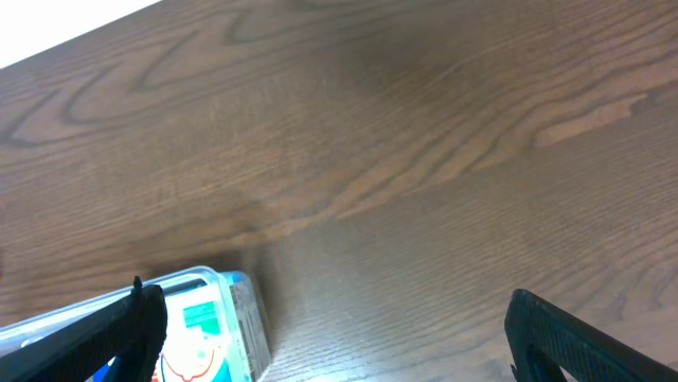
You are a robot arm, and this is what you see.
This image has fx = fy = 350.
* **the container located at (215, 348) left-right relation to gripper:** left
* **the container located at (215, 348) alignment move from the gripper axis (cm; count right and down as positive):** -11.6, 20.1
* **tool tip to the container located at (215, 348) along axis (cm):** 16.0
